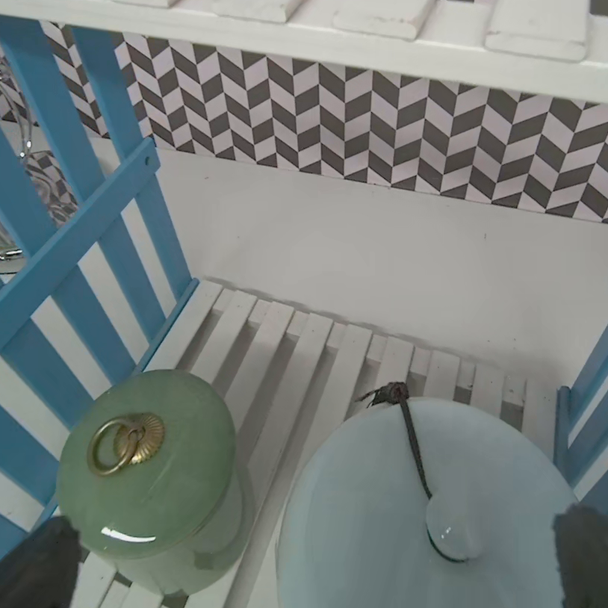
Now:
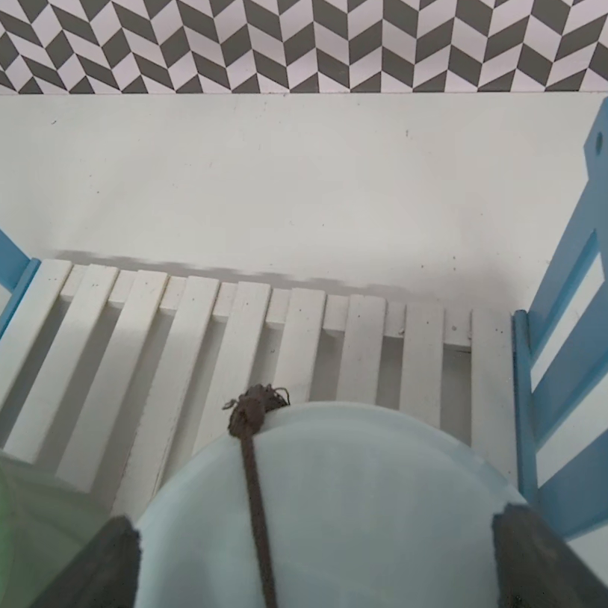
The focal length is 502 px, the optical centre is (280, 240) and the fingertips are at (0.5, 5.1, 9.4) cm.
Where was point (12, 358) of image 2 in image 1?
[176, 348]
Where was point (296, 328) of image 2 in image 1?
[390, 367]
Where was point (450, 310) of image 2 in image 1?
[509, 377]
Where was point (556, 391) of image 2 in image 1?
[584, 445]
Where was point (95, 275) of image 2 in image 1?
[239, 299]
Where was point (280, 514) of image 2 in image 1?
[425, 441]
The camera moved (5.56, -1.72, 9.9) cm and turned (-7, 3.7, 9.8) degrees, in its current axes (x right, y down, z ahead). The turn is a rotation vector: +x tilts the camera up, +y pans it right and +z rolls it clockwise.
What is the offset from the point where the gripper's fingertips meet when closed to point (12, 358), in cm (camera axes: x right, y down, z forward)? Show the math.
Same point in image 1: (176, 348)
Lens distortion: small
With the camera's turn undone = (176, 348) rotated by (7, -3.7, -9.8) degrees = (159, 305)
Disparity in x = 159 - 12 = 147 px
Pixels from centre = 159 - 280 = -121 px
Depth = (focal length * move right - pixels from centre * move ahead) / disparity = (502 * 5.56 - (-121) * 9.9) / 147 = (2791.12 - (-1197.9)) / 147 = 3989.02 / 147 = 27.1 cm
Right of the camera: about -14.6 cm
Down from the camera: about 6.0 cm
Offset = (right, down, depth) - fingertips = (-14.6, 6.0, 27.1) - (0.5, 5.1, 9.4) = (-15.1, 0.9, 17.7) cm
Is that point where the fingertips would close? no
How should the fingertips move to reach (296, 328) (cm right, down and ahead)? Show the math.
Same point in image 1: (390, 367)
Lens distortion: small
With the camera's turn undone = (390, 367) rotated by (7, -3.7, -9.8) degrees = (369, 285)
Disparity in x = 369 - 296 = 73 px
Pixels from centre = 369 - 280 = 89 px
Depth = (focal length * move right - pixels from centre * move ahead) / disparity = (502 * 5.56 - 89 * 9.9) / 73 = (2791.12 - 881.1) / 73 = 1910.02 / 73 = 26.2 cm
Right of the camera: about 0.9 cm
Down from the camera: about 4.3 cm
Offset = (right, down, depth) - fingertips = (0.9, 4.3, 26.2) - (0.5, 5.1, 9.4) = (0.4, -0.8, 16.8) cm
Is that point where the fingertips would close? no
